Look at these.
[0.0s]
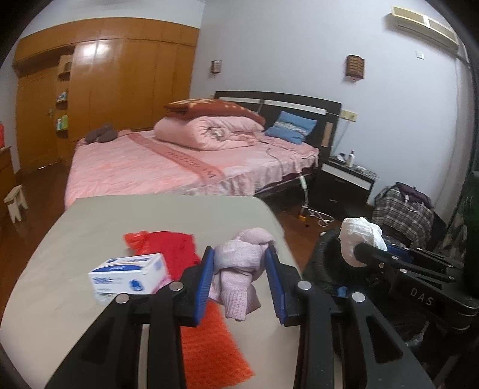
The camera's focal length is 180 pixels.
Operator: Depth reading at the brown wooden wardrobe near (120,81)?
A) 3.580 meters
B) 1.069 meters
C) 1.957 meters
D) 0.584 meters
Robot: C
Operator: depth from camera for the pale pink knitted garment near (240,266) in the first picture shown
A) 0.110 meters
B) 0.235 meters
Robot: A
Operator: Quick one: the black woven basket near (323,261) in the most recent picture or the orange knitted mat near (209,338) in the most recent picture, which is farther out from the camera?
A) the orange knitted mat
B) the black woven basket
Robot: B
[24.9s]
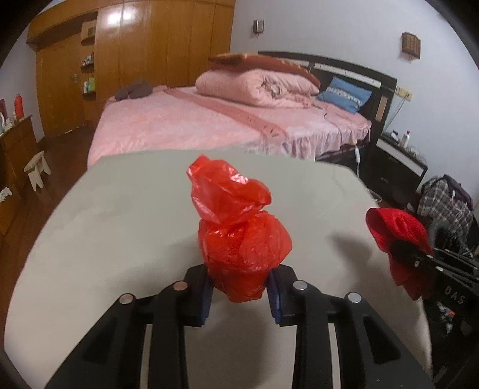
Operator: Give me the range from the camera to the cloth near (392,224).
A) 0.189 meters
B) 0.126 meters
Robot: B
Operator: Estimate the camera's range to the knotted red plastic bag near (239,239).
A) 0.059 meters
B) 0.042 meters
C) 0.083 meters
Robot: C
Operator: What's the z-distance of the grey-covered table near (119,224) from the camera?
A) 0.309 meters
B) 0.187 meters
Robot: B
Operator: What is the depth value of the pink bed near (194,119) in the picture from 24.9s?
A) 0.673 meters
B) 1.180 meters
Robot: A
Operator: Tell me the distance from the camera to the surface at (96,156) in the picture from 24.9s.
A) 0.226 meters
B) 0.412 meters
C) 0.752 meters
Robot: B
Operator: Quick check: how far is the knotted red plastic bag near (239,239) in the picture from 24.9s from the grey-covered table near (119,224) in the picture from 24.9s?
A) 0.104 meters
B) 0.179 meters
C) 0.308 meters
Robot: B
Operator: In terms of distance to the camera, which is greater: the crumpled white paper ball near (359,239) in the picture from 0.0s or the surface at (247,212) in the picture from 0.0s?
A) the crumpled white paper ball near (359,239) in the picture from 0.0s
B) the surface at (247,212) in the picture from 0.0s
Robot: B
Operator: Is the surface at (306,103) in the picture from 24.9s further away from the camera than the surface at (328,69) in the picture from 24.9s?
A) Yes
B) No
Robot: B
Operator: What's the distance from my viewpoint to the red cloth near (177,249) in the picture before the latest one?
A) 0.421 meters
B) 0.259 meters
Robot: B
